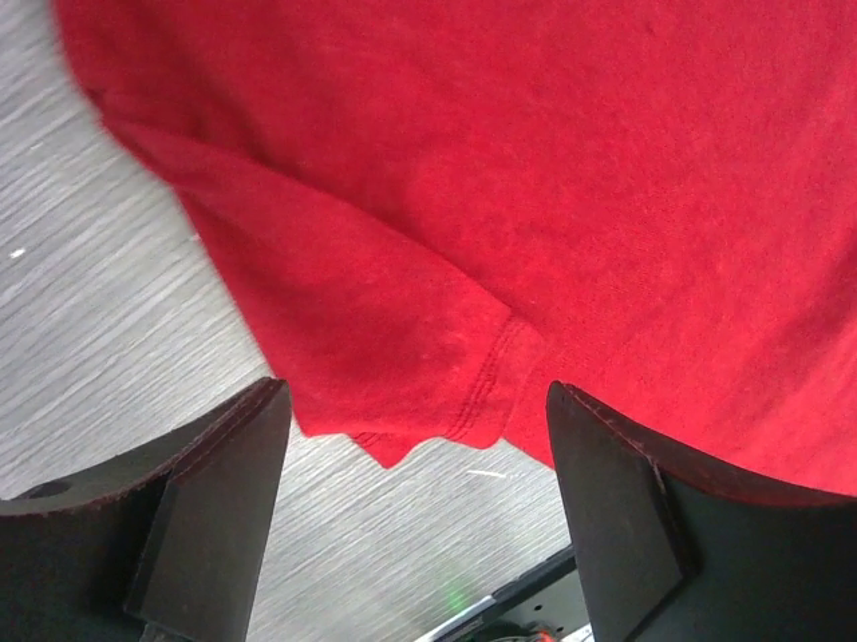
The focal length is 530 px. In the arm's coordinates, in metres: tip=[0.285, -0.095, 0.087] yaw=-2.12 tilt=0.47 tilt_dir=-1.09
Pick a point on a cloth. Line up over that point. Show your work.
Cloth: at (459, 206)
Going straight down, the gripper lands at: (375, 292)
Error right in the image ≈ 0.034 m
Error up in the image ≈ 0.033 m
Image right, in the arm's axes = (cos(yaw), sin(yaw)) = (cos(-2.12), sin(-2.12)) = (-0.522, -0.853)
Image up, in the arm's axes = (-sin(yaw), cos(yaw)) = (0.853, -0.522)
Move = error right × image right + error up × image up = 0.034 × (-0.522, -0.853) + 0.033 × (0.853, -0.522) = (0.010, -0.046) m
New position = tip + move = (0.285, -0.095) + (0.010, -0.046) = (0.295, -0.141) m
Distance to move = √(0.010² + (-0.046)²) = 0.047 m
Lined up already (within 0.02 m)? 0.047 ≥ 0.02, so no
